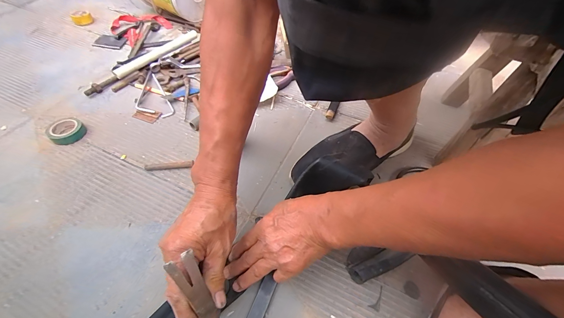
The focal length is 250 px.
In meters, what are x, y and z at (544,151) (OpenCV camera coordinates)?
(0.134, -0.004, 0.128)

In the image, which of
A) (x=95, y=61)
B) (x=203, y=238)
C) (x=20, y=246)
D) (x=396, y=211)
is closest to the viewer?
(x=396, y=211)

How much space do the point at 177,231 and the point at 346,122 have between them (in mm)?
402

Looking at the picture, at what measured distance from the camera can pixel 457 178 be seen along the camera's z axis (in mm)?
162

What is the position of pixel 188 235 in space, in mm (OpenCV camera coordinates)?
(-91, 75, 245)

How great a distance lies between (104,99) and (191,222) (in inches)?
17.77

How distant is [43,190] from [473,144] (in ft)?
2.28

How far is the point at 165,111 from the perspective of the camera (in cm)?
52.8

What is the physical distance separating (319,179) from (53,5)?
3.053 ft

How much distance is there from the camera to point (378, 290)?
13.30 inches

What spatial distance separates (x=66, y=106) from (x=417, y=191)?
0.64 meters

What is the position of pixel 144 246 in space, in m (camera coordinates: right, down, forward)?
(-0.194, 0.124, 0.355)

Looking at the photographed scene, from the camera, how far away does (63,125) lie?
46.6cm

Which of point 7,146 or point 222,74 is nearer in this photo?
point 222,74

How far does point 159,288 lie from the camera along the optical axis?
0.33 m

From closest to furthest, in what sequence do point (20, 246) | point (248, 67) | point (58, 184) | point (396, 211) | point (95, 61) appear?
point (396, 211), point (248, 67), point (20, 246), point (58, 184), point (95, 61)

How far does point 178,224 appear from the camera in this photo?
0.26 metres

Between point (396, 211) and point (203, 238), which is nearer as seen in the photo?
point (396, 211)

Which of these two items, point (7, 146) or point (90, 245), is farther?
point (7, 146)

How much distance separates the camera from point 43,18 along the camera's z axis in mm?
686

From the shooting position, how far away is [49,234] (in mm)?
357

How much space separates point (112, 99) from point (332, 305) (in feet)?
1.91

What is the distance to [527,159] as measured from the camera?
0.434 feet
